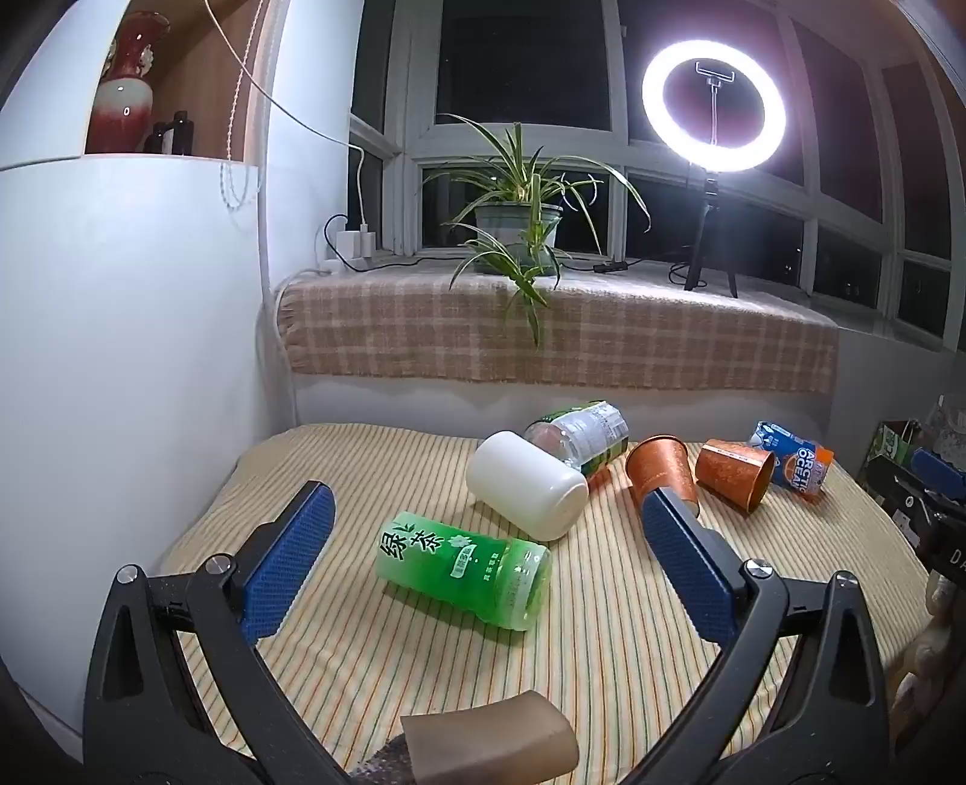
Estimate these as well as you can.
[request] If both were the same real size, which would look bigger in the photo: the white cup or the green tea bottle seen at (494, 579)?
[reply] The green tea bottle
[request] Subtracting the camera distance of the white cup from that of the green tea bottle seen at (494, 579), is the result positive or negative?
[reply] Negative
